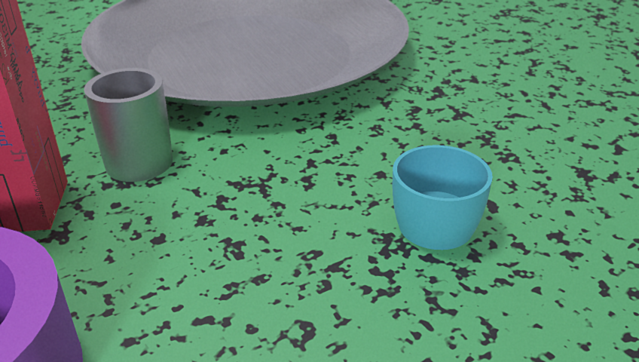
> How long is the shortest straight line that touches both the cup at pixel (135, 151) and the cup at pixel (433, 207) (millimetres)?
Approximately 147 millimetres
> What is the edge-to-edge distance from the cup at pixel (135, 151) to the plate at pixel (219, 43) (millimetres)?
Approximately 20 millimetres
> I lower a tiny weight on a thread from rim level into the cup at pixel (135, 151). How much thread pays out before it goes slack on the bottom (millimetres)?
Approximately 54 millimetres
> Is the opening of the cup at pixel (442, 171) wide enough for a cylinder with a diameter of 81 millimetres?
No
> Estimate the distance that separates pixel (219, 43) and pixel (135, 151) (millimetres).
Approximately 211 millimetres
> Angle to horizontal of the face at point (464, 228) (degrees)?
Approximately 81 deg
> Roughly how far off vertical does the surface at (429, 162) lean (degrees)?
Approximately 3 deg
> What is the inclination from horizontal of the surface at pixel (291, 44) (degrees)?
Approximately 0 deg
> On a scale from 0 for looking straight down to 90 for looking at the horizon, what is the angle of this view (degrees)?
Approximately 55 deg
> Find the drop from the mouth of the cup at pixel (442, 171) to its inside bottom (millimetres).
Approximately 29 millimetres
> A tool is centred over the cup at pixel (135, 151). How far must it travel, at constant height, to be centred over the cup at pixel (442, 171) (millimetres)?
Approximately 196 millimetres
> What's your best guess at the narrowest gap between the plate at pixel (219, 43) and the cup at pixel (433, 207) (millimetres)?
Approximately 106 millimetres
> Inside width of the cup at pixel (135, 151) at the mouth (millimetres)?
Approximately 38 millimetres
